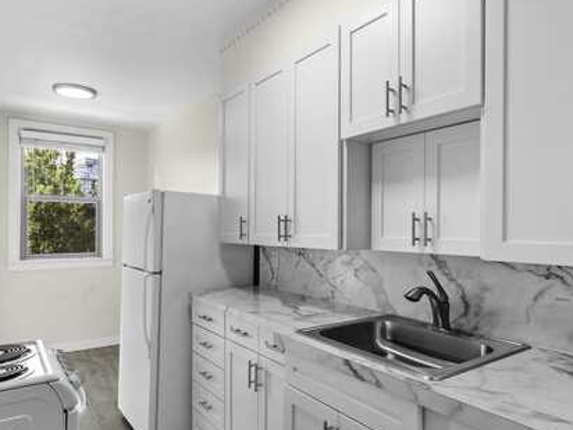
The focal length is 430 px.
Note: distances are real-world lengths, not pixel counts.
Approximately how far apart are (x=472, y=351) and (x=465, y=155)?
29.6 inches

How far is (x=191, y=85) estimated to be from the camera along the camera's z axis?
3878mm

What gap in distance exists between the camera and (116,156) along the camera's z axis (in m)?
5.16

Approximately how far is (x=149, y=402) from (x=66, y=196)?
3.17 meters

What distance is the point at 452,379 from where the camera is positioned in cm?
117

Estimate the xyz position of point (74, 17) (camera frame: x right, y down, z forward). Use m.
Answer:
(-1.29, -1.20, 2.71)

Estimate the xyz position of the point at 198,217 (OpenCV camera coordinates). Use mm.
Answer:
(-578, 23, 2824)

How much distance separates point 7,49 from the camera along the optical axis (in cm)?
317

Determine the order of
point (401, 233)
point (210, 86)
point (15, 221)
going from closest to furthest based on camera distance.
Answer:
1. point (401, 233)
2. point (210, 86)
3. point (15, 221)

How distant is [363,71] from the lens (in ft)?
5.97

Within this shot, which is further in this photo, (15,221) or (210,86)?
(15,221)

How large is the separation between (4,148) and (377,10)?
14.3ft

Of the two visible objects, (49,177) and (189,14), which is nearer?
(189,14)

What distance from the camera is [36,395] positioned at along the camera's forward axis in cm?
125

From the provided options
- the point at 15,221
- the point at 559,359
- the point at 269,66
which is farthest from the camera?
the point at 15,221

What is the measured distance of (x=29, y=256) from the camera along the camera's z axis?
472cm

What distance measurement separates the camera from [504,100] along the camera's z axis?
51.3 inches

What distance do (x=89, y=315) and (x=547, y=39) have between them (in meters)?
5.07

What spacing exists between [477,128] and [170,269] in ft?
6.34

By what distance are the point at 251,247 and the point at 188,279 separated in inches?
22.1

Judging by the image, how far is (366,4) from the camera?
2.04 m

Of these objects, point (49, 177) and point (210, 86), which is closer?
point (210, 86)

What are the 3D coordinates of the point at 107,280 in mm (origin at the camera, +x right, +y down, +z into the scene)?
(-2107, 782, 5060)
